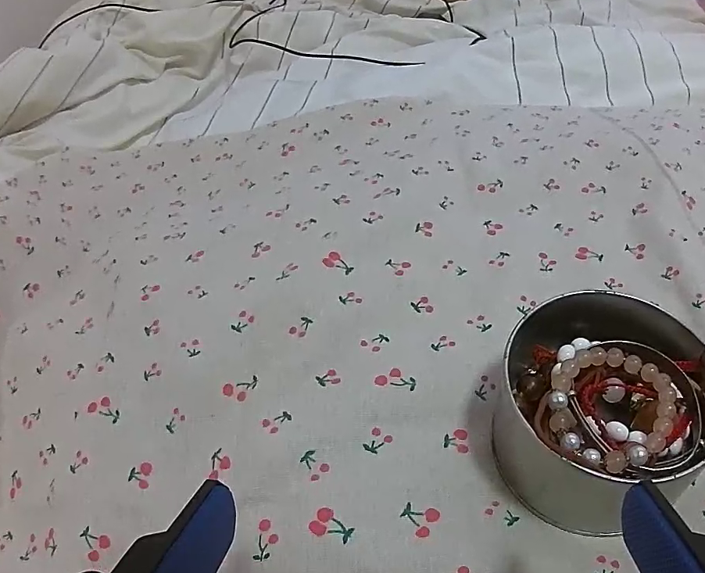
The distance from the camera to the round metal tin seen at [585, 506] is 6 in.
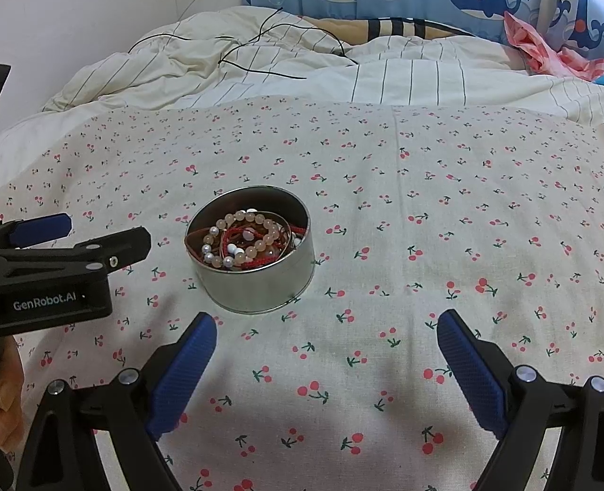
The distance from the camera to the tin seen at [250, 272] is 7 in.
